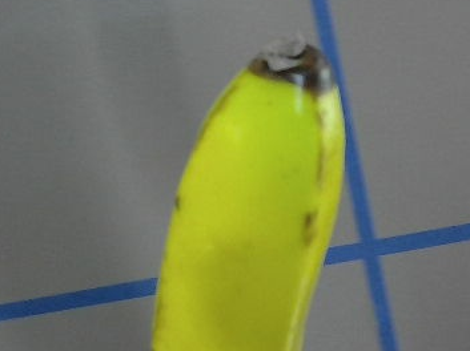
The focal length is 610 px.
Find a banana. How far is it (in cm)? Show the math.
Pixel: (260, 186)
Opposite edges: (171, 214), (326, 246)
Span in pixels = sqrt((326 - 171)^2 + (246 - 214)^2) = 158 px
Actual span ≈ 3.2 cm
Depth = focal length * actual span / span in pixels = 610 * 3.2 / 158 = 12.4 cm
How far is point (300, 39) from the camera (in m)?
0.37
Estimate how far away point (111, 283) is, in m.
0.37
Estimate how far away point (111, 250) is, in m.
0.37
